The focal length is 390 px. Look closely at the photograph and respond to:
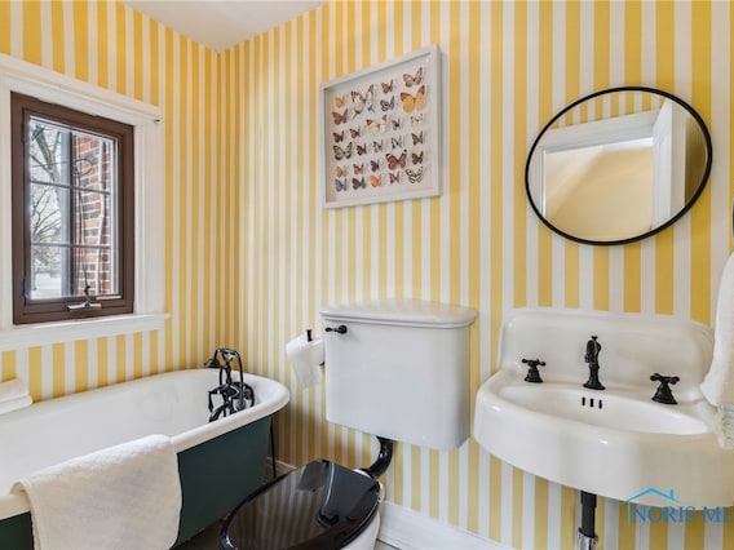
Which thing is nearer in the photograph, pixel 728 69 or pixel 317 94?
pixel 728 69

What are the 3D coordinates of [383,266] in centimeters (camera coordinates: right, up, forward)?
(7, 4, 181)

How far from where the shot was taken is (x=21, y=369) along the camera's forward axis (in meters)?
1.60

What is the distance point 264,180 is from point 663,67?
1800 mm

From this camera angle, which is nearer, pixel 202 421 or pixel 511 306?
pixel 511 306

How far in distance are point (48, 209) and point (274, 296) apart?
114cm

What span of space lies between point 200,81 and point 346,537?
8.01 ft

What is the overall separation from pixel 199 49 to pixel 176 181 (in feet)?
2.71

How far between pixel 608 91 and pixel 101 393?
2401mm

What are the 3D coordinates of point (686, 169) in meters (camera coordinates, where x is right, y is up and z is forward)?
(0.99, 0.33, 1.26)

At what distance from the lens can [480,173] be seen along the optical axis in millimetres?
1584

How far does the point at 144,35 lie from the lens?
201 centimetres

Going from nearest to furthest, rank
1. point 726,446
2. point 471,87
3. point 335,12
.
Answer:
point 726,446, point 471,87, point 335,12

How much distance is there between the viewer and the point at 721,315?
0.93m

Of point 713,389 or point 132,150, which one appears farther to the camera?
point 132,150

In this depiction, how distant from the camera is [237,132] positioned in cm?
237

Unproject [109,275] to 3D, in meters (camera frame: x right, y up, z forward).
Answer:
(-1.36, 0.00, 2.01)

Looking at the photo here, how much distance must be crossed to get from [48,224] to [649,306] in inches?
97.7

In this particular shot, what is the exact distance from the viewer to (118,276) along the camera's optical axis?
2023mm

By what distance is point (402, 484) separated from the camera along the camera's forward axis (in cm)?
176

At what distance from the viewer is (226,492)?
1.61m

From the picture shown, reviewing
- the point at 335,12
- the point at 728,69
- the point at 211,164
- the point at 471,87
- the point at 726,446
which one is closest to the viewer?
the point at 726,446

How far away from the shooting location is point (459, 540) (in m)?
1.60
